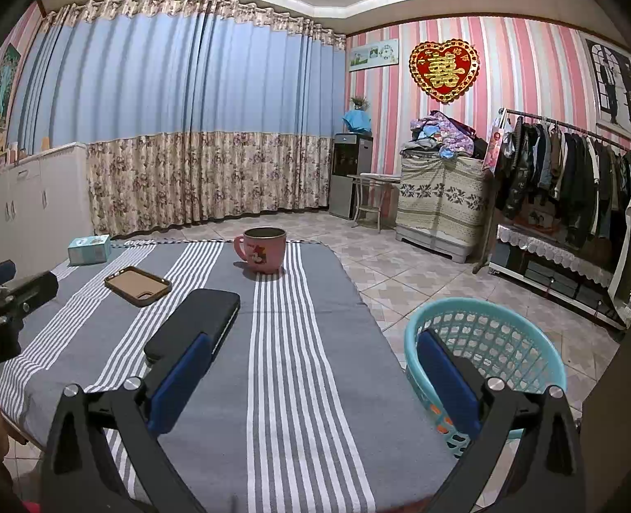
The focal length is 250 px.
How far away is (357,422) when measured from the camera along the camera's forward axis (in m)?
0.18

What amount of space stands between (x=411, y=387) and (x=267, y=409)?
14.4 cm

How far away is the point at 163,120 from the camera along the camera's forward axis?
1.78 metres

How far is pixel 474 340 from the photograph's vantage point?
354 mm

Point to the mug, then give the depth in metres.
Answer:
(263, 250), 0.425 metres

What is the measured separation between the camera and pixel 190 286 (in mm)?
388

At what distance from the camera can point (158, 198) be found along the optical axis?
6.706ft

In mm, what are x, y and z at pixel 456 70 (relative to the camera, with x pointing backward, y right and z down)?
(-1739, 1431, -1882)

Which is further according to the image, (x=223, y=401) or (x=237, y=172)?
(x=237, y=172)

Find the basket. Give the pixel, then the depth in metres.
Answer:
[517, 316], 0.299 metres

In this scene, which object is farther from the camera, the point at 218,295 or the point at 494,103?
the point at 494,103

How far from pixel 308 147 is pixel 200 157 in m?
1.29

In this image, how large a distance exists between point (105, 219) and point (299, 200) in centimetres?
221.5

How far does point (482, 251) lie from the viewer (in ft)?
6.18

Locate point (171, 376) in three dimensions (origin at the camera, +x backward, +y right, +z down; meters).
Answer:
(-0.070, -0.050, 0.042)

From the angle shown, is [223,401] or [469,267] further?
[469,267]

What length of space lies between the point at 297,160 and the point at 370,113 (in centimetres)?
110.2

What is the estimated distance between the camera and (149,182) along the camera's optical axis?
1.93 meters

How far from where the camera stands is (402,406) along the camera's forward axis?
199 mm

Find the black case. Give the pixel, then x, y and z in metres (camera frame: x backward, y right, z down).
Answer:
(197, 320), at (-0.281, -0.145, 0.079)
